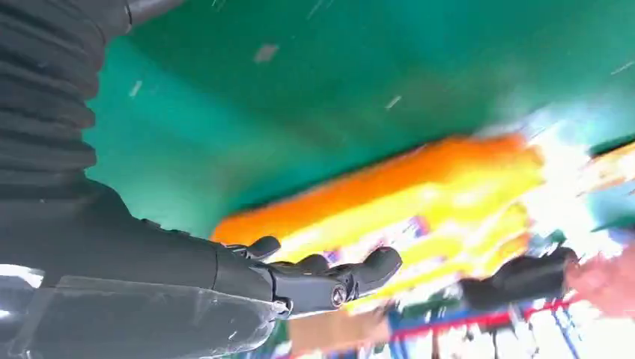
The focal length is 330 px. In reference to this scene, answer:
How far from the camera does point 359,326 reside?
0.78m

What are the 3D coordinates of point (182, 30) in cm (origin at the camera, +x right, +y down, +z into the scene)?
(-5.7, -6.4, 13.6)

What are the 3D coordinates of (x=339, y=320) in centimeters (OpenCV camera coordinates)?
(5.3, 34.0, 79.1)

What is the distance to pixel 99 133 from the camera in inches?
7.09

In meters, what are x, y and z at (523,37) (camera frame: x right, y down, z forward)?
(0.114, -0.081, 0.178)

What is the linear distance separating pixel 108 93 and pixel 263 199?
0.16 metres

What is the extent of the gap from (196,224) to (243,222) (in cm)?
6.2

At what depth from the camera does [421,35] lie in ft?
0.54

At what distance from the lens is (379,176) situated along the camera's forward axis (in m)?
0.25

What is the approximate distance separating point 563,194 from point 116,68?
0.51 metres

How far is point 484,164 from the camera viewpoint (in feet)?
0.76

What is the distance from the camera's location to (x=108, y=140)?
0.615 feet

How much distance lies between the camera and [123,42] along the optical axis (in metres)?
0.14

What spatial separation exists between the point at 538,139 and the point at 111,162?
34.4cm

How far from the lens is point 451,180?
0.761 ft

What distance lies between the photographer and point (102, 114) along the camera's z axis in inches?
6.61
